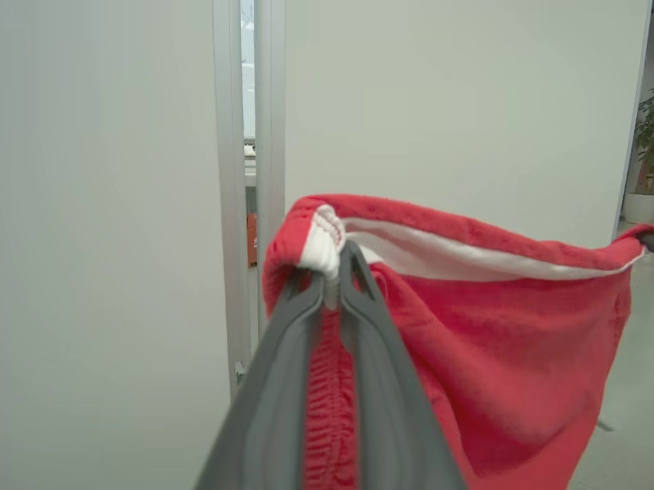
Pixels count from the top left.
The range from the camera to pixel column 59, row 405 is 0.378 m.
The distance from the camera to pixel column 192, row 404 minus the distance to pixel column 160, row 203 comes out to 0.071 m.
The camera is separated from pixel column 118, row 261 by 0.377 m.
Between pixel column 122, row 61 and pixel column 452, row 91, the one that comes first in depth is pixel column 122, row 61.
